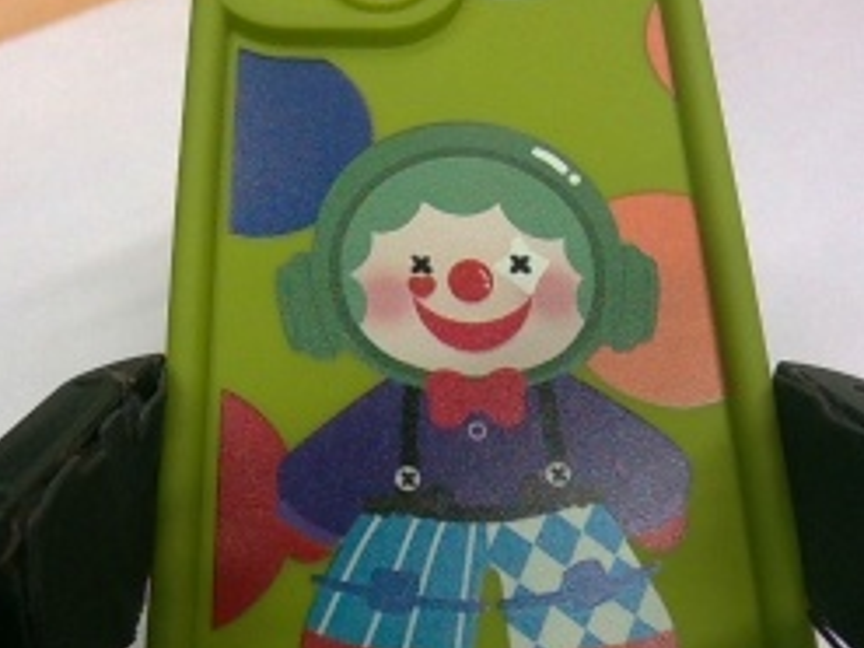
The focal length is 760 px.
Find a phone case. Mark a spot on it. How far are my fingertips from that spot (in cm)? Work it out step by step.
Where the fingertips would meet: pixel (460, 429), depth: about 11.4 cm
Phone case: pixel (477, 394), depth: about 8.5 cm
Forward = object depth - fingertip depth = 8.5 - 11.4 = -2.9 cm
Right of the fingertips: about 0.0 cm
Down from the fingertips: about -0.6 cm
Total distance = sqrt(forward^2 + right^2 + down^2) = sqrt((-2.9)^2 + 0.0^2 + (-0.6)^2) = 3.0 cm
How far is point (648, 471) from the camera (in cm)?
8.4
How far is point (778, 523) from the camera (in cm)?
8.3
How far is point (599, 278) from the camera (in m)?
0.089
